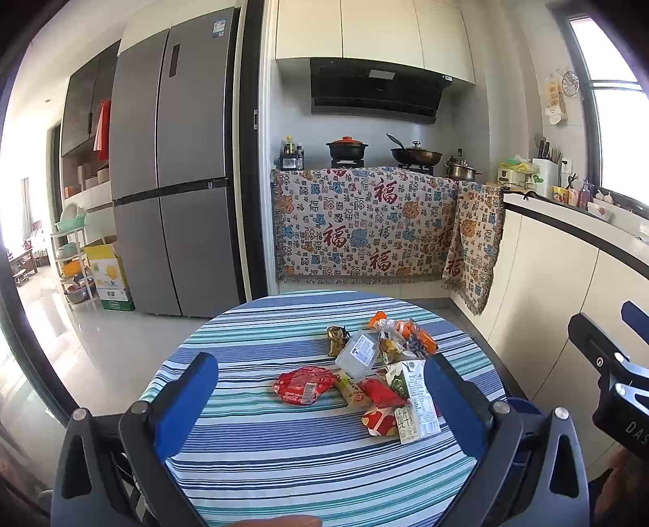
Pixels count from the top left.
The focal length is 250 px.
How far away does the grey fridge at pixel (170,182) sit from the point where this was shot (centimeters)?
106.0 centimeters.
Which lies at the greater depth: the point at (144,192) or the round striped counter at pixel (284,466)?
The point at (144,192) is the more distant one.
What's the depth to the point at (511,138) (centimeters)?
It's roughly 99.1 centimeters from the lens.
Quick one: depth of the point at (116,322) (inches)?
52.6 inches from the camera.
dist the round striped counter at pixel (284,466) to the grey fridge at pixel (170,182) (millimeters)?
Around 1322 millimeters, point to point.
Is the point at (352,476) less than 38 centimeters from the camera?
Yes
